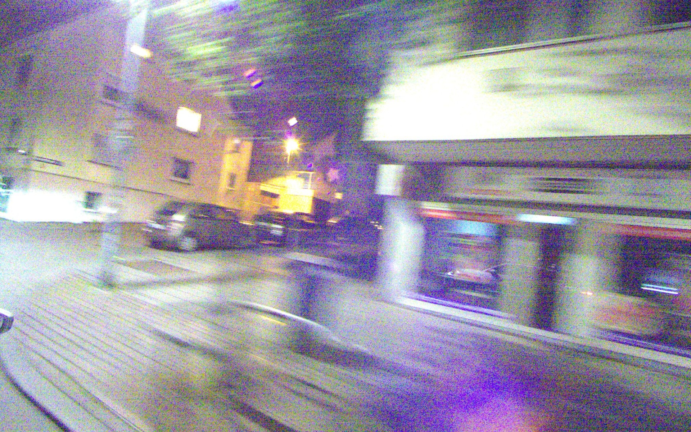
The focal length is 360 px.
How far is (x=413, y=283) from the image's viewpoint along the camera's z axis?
7.45m

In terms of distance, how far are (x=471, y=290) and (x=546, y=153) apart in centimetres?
313

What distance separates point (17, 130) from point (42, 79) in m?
2.64

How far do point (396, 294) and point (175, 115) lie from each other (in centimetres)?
1659

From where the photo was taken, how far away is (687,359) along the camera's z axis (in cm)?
524

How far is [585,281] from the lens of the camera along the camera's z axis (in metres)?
6.06

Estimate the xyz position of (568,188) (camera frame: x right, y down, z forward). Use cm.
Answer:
(380, -61, 609)

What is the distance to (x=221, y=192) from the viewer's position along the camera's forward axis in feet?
72.1

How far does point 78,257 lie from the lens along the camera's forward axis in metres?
8.12

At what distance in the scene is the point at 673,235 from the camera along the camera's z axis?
5467mm

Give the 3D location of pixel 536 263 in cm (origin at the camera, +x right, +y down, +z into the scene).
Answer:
(471, 91, 883)

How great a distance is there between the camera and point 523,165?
6586 millimetres

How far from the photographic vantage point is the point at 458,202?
7.10 metres

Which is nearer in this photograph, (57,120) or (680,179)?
(680,179)

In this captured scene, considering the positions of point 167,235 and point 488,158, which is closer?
point 488,158

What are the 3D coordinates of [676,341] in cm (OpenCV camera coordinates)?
(501, 170, 540)

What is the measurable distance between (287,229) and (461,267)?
8.72 metres

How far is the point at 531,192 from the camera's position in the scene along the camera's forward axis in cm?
638

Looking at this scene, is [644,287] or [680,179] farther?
[644,287]

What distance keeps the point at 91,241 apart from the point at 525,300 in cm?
1193

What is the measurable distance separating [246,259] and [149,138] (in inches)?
702

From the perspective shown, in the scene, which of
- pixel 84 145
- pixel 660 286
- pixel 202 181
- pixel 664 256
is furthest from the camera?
pixel 202 181

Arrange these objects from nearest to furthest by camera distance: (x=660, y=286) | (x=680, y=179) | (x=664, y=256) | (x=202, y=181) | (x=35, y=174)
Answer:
(x=680, y=179) → (x=660, y=286) → (x=664, y=256) → (x=35, y=174) → (x=202, y=181)
